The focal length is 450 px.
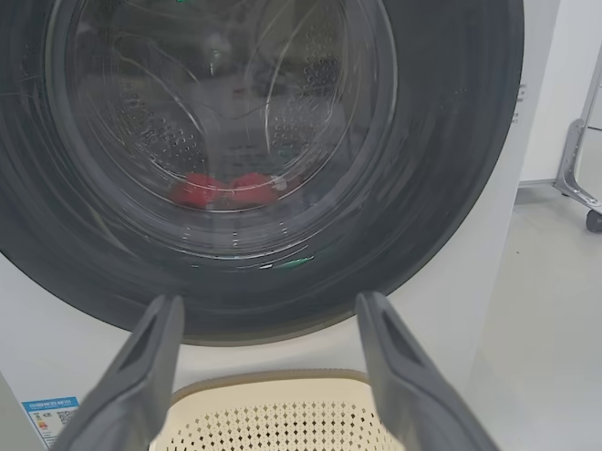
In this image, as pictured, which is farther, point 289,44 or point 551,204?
point 551,204

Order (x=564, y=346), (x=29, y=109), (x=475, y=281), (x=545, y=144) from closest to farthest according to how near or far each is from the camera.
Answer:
1. (x=29, y=109)
2. (x=475, y=281)
3. (x=564, y=346)
4. (x=545, y=144)

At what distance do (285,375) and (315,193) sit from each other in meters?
0.209

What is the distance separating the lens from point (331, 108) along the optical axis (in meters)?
0.420

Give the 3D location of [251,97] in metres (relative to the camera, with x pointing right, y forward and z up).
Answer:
(-0.047, 0.421, 0.120)

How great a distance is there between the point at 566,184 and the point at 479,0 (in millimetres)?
975

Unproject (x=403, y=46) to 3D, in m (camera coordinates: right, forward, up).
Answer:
(0.077, 0.349, 0.137)

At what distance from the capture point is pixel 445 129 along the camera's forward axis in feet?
1.219

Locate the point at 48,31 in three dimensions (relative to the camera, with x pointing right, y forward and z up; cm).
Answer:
(-18.7, 31.7, 14.5)

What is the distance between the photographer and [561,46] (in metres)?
0.986

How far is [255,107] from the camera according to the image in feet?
1.398

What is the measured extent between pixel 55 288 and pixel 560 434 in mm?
623

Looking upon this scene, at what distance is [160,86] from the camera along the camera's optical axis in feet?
1.302

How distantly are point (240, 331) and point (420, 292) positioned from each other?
0.642 ft

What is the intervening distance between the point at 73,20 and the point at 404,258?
0.333 meters

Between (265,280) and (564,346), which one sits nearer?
(265,280)

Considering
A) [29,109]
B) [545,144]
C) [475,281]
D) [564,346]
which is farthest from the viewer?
[545,144]

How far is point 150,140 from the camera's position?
0.420 m

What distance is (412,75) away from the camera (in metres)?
0.358

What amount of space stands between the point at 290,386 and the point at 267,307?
0.430 feet

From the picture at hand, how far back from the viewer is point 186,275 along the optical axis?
40.5cm

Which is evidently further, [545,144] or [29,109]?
[545,144]

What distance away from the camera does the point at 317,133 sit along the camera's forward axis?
1.432 feet
